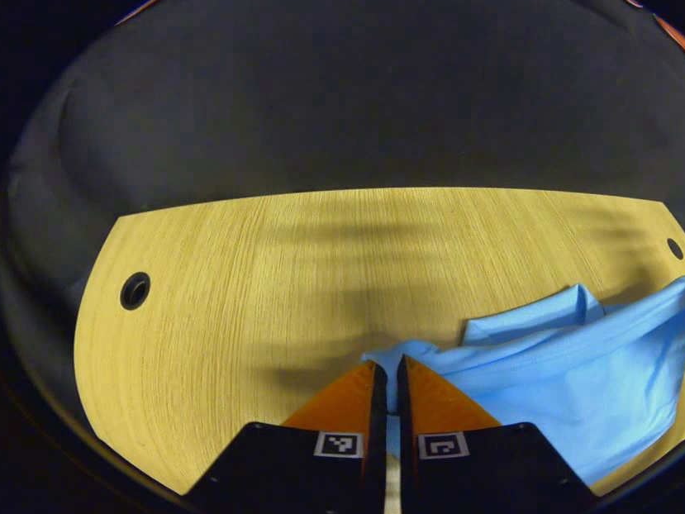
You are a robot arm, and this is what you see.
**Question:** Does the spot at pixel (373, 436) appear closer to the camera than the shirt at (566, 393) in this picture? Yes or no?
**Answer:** Yes.

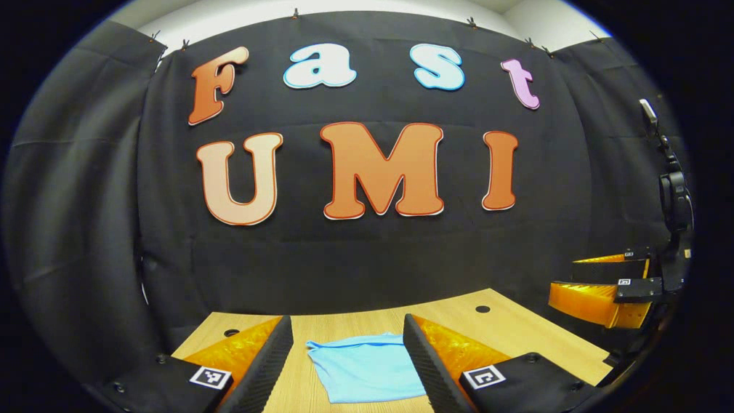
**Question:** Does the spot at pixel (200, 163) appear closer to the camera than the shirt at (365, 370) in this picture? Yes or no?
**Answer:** No.

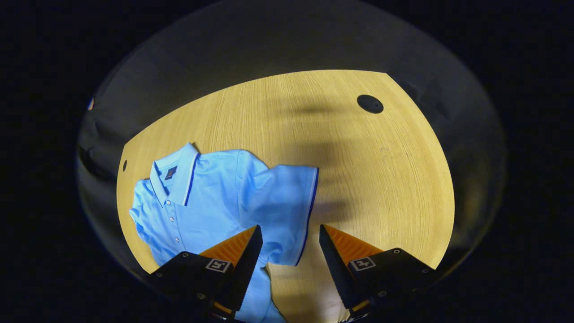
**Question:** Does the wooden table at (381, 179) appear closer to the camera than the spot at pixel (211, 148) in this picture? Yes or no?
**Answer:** Yes.

